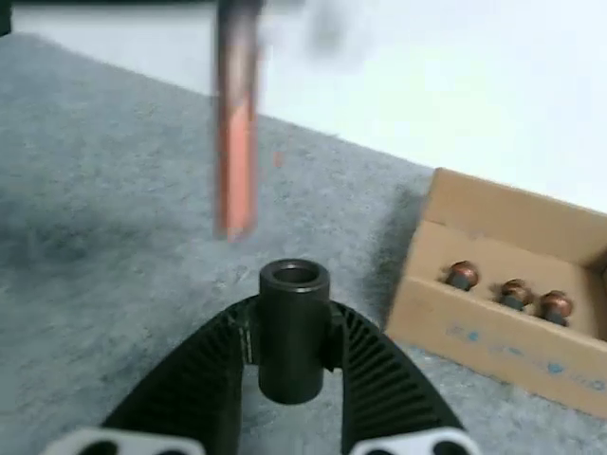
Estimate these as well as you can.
closer to camera: the sleeve at (x=295, y=327) or the spot at (x=522, y=291)?
=> Looks like the sleeve at (x=295, y=327).
What depth does the camera see the spot at (x=411, y=165) at? I need it in cm.
=> Close to 45.5cm.
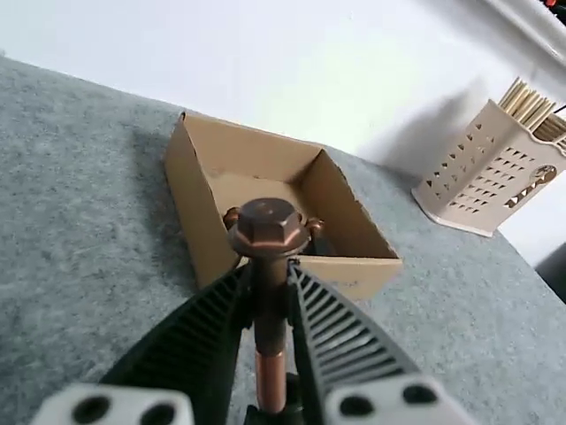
closer to camera: the spot at (x=53, y=208) or the spot at (x=185, y=388)?
=> Looks like the spot at (x=185, y=388).
What depth does the camera see the spot at (x=471, y=188) at? I need it in cm.
=> Close to 51.2cm.
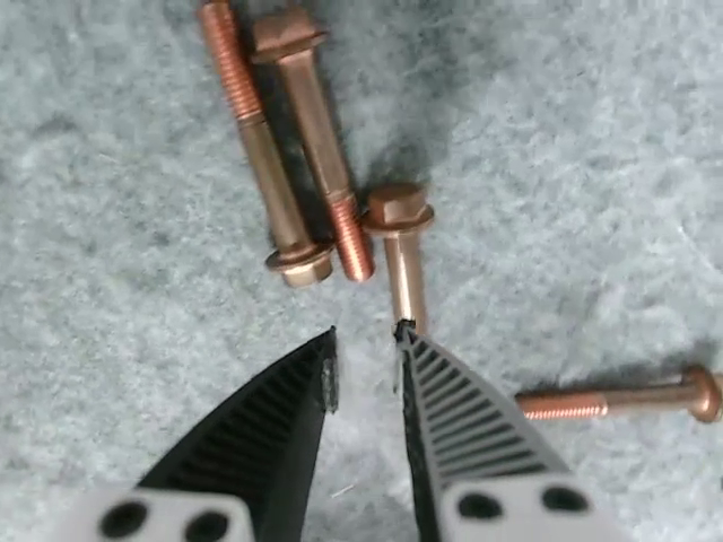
What depth does the camera see the tabletop at (x=586, y=136) at? I need it in cm.
=> Close to 15.0cm.
